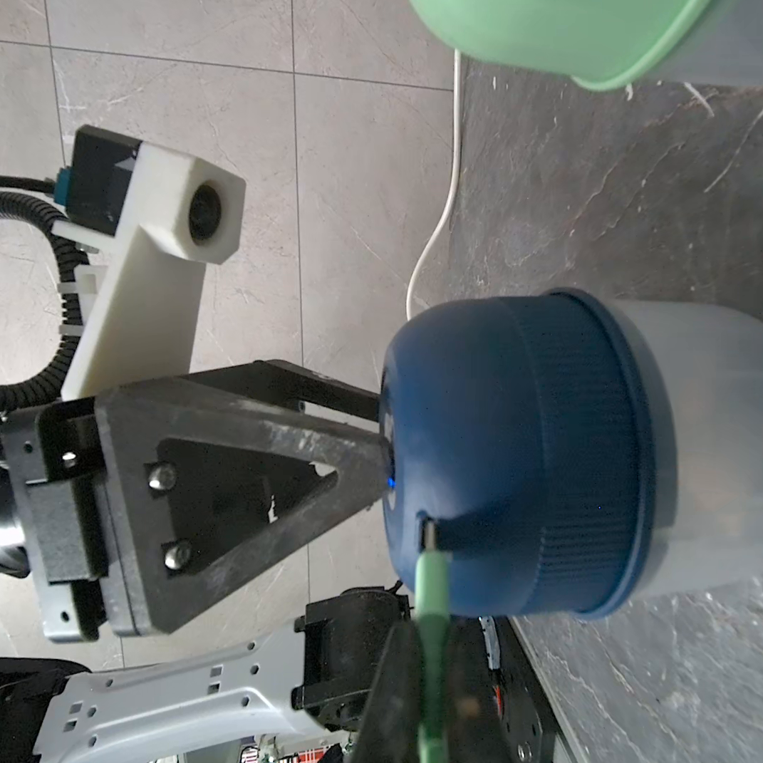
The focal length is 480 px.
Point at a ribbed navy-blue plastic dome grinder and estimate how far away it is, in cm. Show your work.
Position in the image: (515, 415)
Opposite edges: (392, 459), (652, 451)
Size in the image = √((652 − 392)² + (459 − 451)²) = 260 px
Physical size ≈ 6.2 cm
Distance = focal length × physical size / size in the image = 480 × 6.2 / 260 = 11.4 cm
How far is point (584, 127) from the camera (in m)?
0.248
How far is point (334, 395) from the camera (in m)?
0.200
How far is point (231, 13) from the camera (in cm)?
53.7
